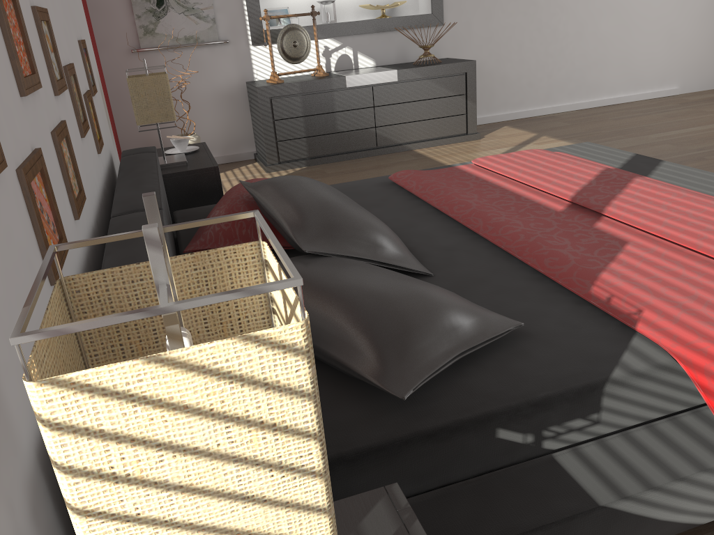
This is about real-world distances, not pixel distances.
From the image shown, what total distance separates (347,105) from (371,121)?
23cm

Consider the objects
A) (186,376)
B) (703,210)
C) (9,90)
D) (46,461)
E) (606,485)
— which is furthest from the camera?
(703,210)

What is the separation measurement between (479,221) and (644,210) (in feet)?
1.72

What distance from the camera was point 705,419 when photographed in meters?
1.28

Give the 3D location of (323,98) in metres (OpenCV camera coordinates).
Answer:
(-0.24, -1.22, 4.47)

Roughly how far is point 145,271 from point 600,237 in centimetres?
162

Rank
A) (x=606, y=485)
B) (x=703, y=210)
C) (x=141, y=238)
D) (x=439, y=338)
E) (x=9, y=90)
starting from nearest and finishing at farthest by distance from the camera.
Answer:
(x=9, y=90), (x=606, y=485), (x=439, y=338), (x=141, y=238), (x=703, y=210)

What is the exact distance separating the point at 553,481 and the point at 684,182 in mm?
1691

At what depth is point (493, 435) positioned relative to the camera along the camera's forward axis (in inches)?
46.2

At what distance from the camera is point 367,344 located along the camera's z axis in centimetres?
124

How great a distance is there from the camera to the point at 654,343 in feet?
4.41

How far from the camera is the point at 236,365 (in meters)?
0.41

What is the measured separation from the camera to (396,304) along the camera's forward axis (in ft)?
4.30

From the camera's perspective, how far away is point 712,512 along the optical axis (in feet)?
3.90

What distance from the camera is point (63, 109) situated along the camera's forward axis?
61.8 inches

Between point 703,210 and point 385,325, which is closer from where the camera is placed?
point 385,325

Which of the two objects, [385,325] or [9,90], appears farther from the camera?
[385,325]

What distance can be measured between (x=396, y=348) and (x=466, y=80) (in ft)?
13.0

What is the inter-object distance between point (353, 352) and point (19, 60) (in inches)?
33.2

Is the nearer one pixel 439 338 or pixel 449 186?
pixel 439 338

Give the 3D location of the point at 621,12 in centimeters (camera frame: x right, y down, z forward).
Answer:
(239, -231, 560)

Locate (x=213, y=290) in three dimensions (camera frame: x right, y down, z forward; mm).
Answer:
(-134, 22, 574)

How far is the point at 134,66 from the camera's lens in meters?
4.52
